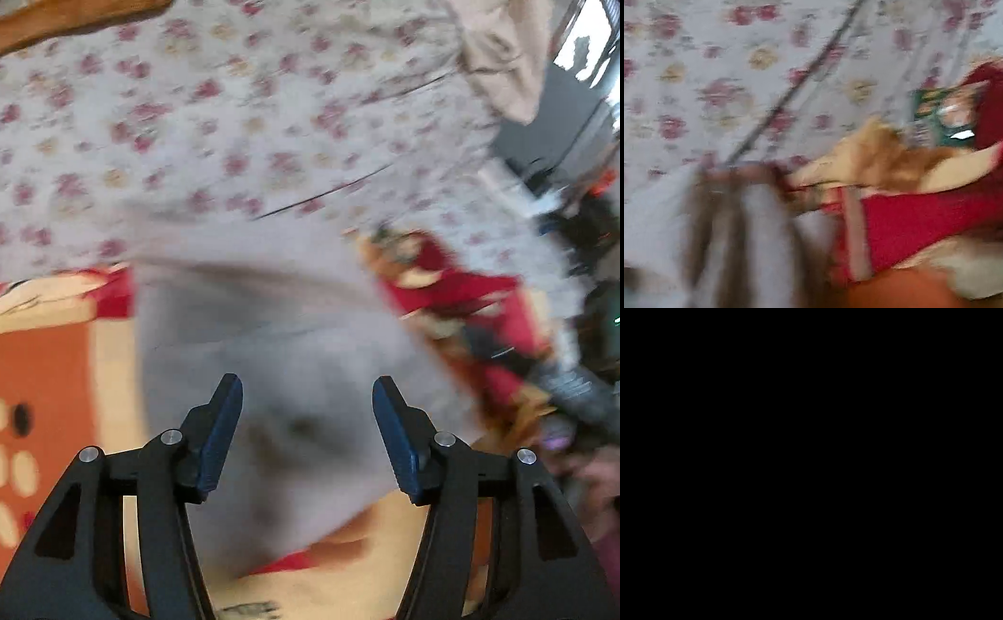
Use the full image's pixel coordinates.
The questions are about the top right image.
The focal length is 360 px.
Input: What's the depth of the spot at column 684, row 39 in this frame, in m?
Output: 0.364 m
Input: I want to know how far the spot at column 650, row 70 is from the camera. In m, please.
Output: 0.372 m
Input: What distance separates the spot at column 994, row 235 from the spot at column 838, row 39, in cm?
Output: 21.9 cm
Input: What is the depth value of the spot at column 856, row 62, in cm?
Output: 32.9 cm
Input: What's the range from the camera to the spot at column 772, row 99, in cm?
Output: 34.4 cm
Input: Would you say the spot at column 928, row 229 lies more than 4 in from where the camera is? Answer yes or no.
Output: yes
